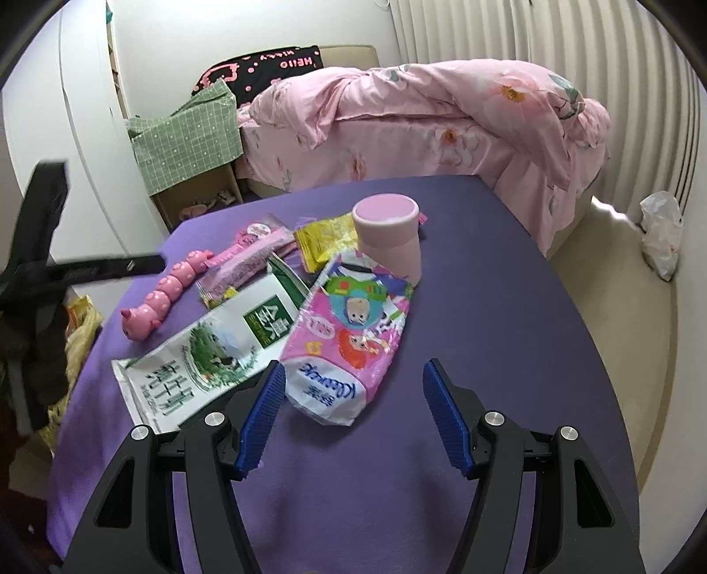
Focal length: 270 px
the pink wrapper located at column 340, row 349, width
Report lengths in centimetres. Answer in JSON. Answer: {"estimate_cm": 6.0}
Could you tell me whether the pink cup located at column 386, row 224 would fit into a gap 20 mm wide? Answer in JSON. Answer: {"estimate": false}
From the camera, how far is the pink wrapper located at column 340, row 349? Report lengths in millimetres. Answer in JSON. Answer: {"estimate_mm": 155}
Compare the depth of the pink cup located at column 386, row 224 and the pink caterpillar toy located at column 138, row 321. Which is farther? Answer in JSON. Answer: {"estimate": "pink caterpillar toy"}
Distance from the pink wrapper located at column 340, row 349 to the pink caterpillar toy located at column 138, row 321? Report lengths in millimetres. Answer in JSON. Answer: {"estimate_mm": 219}
